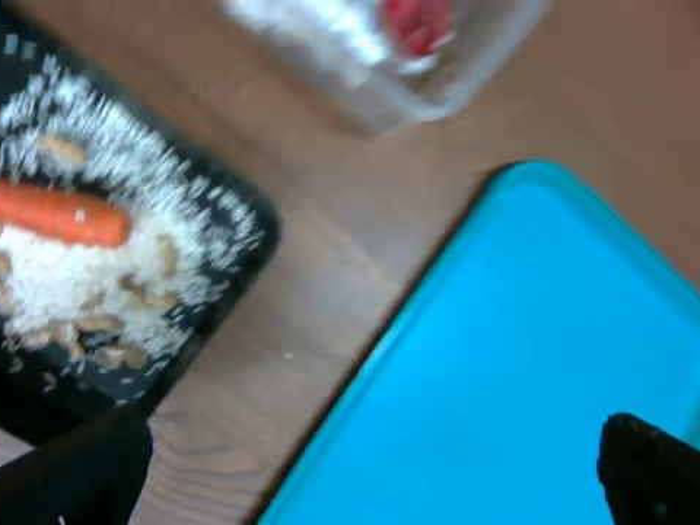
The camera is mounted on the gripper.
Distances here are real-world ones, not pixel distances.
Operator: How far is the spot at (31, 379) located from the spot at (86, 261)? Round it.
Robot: 3 in
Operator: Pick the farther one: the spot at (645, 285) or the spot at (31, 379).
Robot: The spot at (645, 285), by depth.
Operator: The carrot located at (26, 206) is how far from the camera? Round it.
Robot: Somewhere near 11 in.
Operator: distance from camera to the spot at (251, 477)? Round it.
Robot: That's 13 in.
